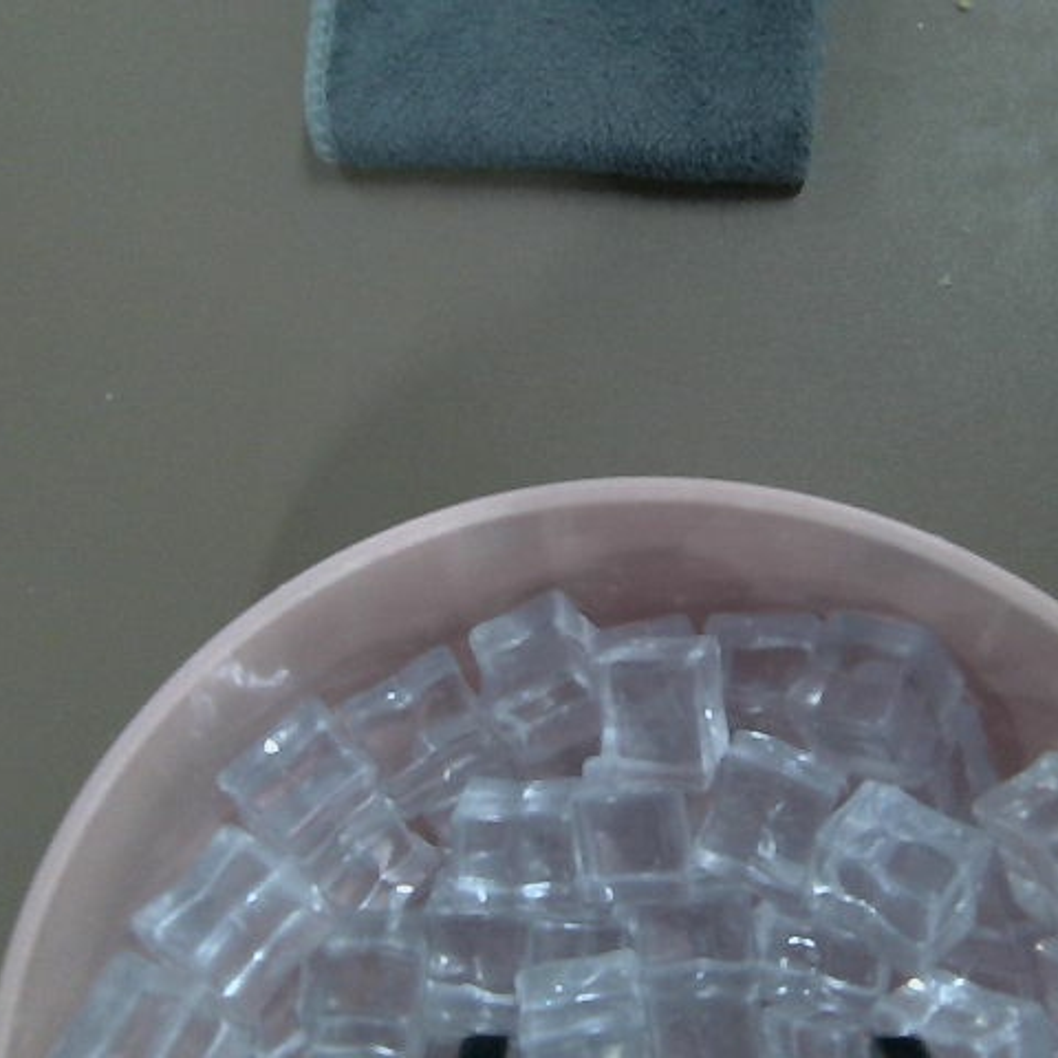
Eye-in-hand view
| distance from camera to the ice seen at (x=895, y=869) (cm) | 17.9 |
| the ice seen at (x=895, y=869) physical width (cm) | 3.0 |
